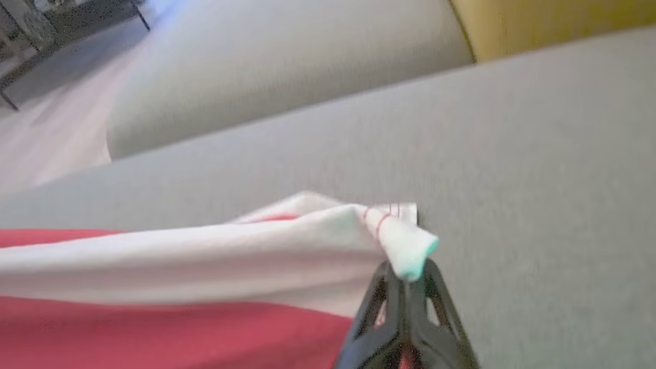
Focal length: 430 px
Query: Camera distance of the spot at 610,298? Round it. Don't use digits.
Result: Nineteen centimetres
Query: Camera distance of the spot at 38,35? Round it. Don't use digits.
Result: Two hundred seventy-one centimetres
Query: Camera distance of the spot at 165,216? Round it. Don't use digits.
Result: Thirty-seven centimetres
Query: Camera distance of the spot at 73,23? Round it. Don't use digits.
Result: Two hundred seventy-seven centimetres
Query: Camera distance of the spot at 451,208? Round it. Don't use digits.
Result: Twenty-seven centimetres
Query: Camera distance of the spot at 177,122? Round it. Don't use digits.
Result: Sixty-six centimetres
